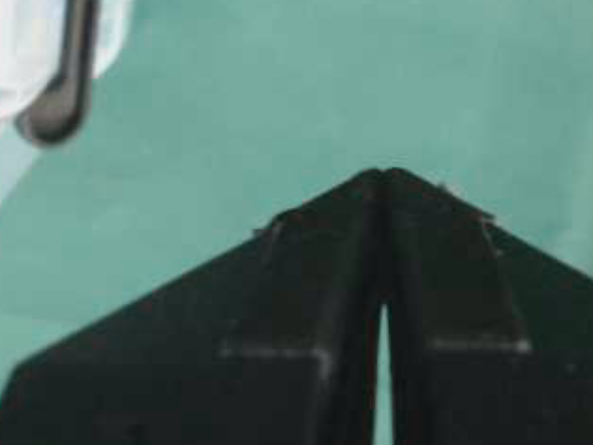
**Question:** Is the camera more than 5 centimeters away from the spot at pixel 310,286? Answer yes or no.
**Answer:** Yes.

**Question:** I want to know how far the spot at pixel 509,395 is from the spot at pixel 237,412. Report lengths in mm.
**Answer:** 19

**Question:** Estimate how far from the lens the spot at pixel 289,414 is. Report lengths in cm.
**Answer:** 8.6

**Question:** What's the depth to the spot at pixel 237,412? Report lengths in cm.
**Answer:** 8.4

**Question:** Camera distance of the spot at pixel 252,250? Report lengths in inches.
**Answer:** 4.7

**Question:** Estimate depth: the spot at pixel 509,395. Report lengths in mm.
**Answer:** 85

